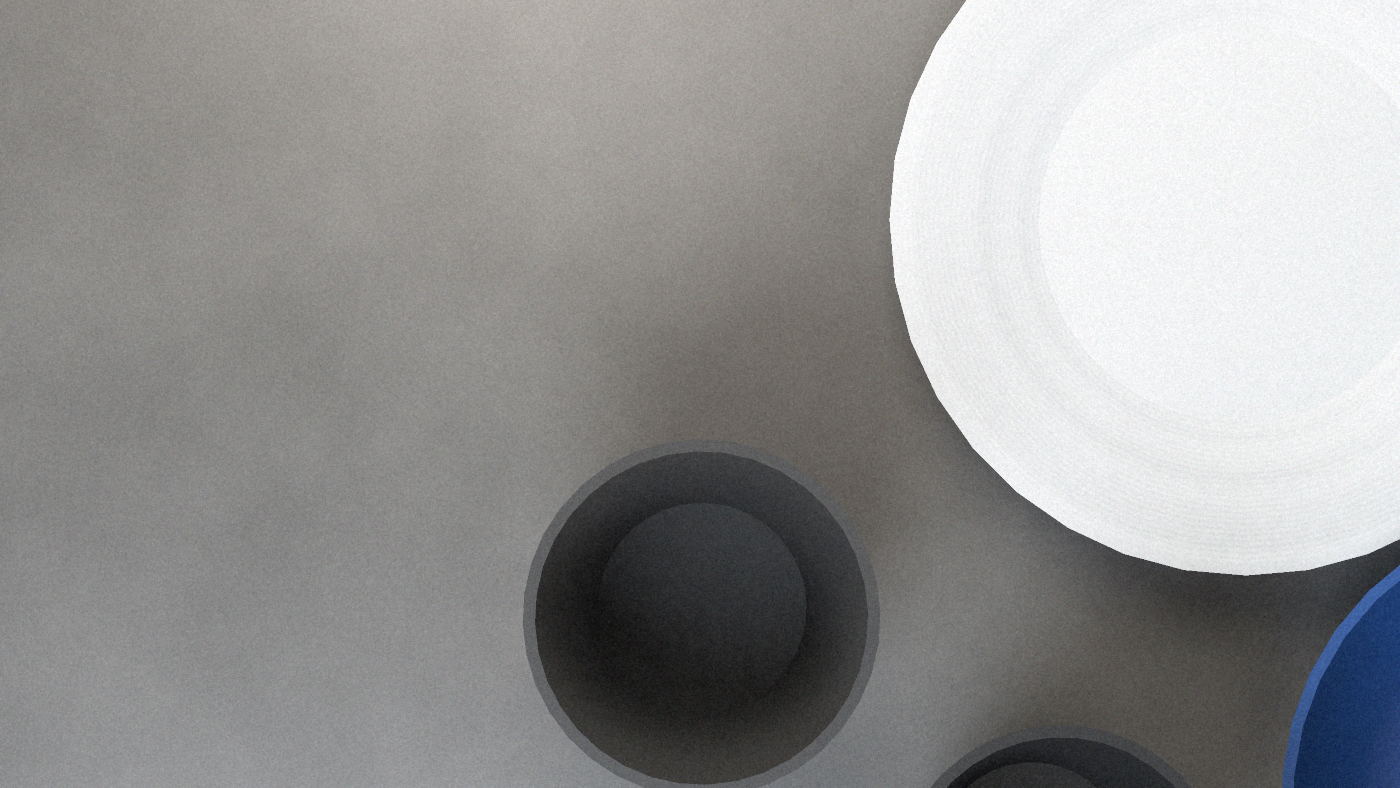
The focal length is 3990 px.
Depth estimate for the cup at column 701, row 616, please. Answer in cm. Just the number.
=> 105.1
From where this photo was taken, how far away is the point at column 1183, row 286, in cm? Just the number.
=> 105.2
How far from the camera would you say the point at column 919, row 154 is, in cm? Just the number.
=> 103.9
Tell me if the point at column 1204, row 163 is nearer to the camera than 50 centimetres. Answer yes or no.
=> No.
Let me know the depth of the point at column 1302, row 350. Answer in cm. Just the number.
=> 105.2
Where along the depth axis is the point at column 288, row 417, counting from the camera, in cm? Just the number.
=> 105.6
